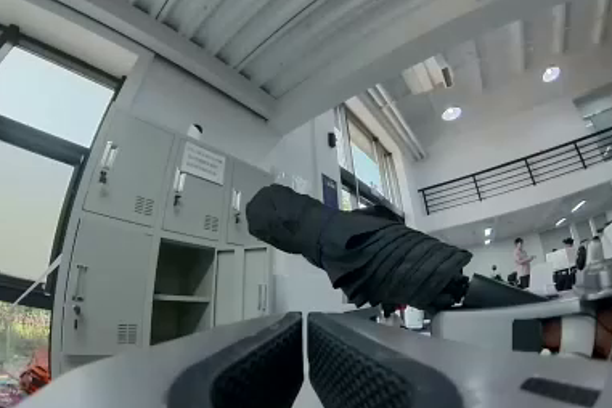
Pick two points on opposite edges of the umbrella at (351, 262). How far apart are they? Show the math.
Real span ≈ 7.1 cm
Edge pixels: (343, 291), (366, 214)
Span in the image = √((366 - 343)² + (291 - 214)²) = 80 px
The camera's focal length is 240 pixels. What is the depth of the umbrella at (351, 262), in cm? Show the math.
Distance = focal length · real span / span in the image = 240 · 7.1 / 80 = 21.3 cm
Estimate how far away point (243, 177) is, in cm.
121.8
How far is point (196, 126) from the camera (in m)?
1.111
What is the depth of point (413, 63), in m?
1.503
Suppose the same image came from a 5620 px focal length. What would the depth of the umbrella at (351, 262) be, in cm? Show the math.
Distance = focal length · real span / span in the image = 5620 · 7.1 / 80 = 498.8 cm
